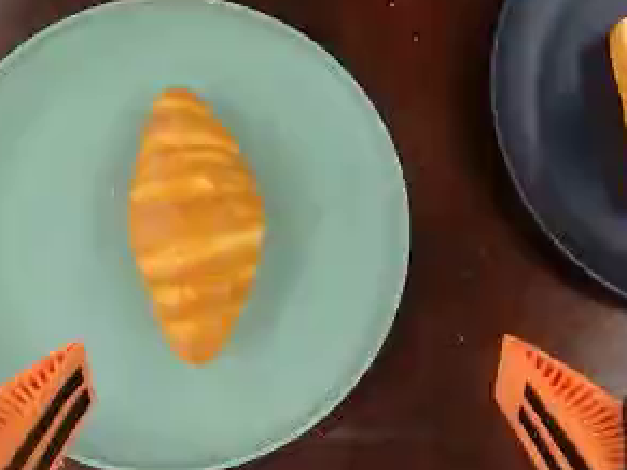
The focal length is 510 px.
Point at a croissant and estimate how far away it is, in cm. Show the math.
Pixel: (194, 197)
Opposite edges: (197, 95), (197, 363)
Size in pixels = 363 - 95 = 268 px
Real size ≈ 13.7 cm
Depth = focal length × real size / size in pixels = 510 × 13.7 / 268 = 26.1 cm
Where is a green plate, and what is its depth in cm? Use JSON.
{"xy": [26, 242], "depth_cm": 27.6}
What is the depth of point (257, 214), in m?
0.257
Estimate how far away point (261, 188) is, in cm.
28.0
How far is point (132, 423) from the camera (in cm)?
27.2
